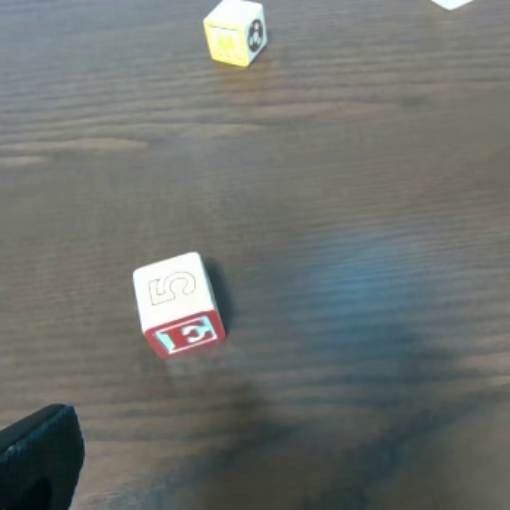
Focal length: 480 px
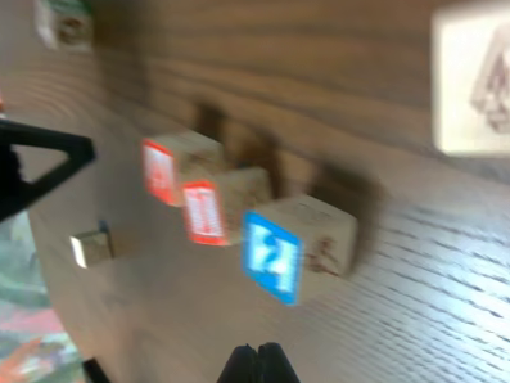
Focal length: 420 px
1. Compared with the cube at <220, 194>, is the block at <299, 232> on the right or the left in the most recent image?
Right
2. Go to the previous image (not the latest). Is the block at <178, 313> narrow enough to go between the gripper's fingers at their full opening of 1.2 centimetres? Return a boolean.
False
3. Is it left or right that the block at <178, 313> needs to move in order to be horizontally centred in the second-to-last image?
Right
